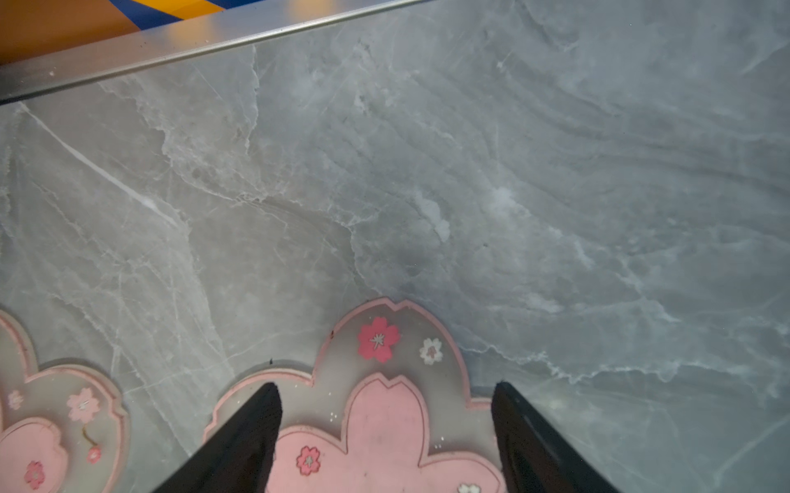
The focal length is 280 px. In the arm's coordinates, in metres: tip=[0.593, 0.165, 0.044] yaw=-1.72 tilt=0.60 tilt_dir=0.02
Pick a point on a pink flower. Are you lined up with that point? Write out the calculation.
Pink flower: pixel (377, 336)
Going straight down, the gripper lands at: (389, 372)
Offset right in the picture ≈ -0.005 m
Offset up in the picture ≈ 0.014 m
Picture right, in the arm's axes = (cos(yaw), sin(yaw)) = (cos(-1.72), sin(-1.72)) = (-0.149, -0.989)
Picture up, in the arm's axes = (-sin(yaw), cos(yaw)) = (0.989, -0.149)
Move = offset right * picture right + offset up * picture up = -0.005 * (-0.149, -0.989) + 0.014 * (0.989, -0.149) = (0.015, 0.003) m
Goal = tip + move = (0.593, 0.165) + (0.015, 0.003) = (0.608, 0.168) m
Distance to move = sqrt(0.015^2 + 0.003^2) = 0.015 m
Lined up (within 0.02 m)? 0.015 < 0.02, so yes
